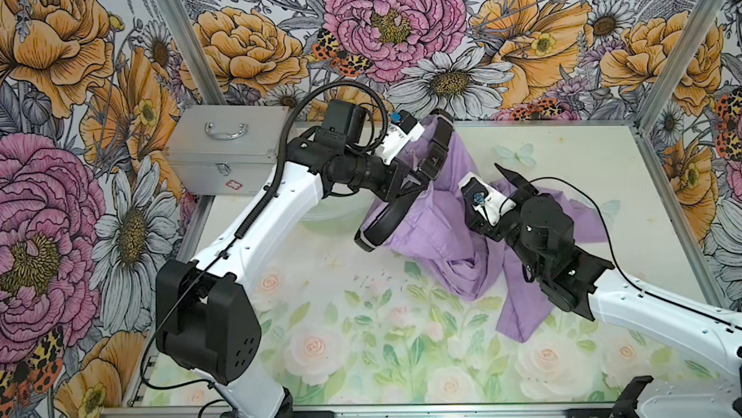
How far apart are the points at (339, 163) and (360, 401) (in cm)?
46.8
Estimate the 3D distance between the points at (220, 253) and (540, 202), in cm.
41.6
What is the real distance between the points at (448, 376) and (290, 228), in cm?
46.8
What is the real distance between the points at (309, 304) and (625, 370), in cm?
63.1
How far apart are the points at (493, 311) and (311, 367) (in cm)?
37.2
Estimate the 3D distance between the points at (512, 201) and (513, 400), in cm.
38.9
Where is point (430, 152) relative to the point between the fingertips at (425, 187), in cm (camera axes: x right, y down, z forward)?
0.9, -6.3, 1.3
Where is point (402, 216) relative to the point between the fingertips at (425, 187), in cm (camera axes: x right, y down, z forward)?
-4.2, 5.0, -1.4
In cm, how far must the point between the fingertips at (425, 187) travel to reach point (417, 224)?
6.8
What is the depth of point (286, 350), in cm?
85.1
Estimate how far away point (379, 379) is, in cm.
81.7
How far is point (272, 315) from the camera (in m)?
0.899
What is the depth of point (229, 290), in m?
0.441
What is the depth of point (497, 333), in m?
0.870
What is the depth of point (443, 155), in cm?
82.7
